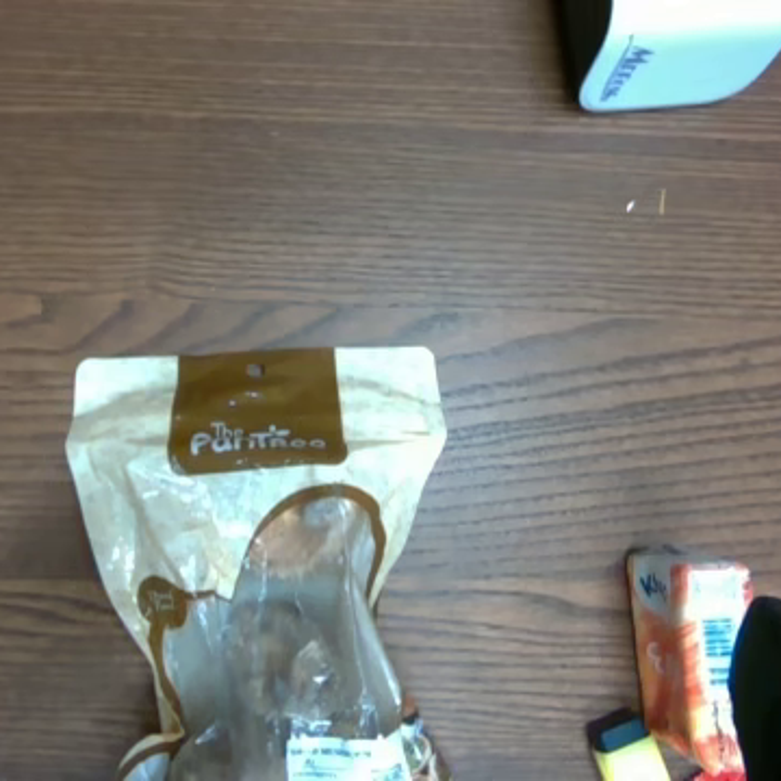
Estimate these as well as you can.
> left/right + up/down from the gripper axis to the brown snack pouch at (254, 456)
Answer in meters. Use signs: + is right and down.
(-0.025, 0.071)
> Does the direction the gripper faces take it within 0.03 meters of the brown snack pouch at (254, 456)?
no
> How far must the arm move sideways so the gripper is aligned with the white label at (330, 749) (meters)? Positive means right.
0.004
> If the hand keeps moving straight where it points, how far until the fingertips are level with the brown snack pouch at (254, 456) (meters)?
0.165
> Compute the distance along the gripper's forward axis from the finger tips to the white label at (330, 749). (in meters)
0.106
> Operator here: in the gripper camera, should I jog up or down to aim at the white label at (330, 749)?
down
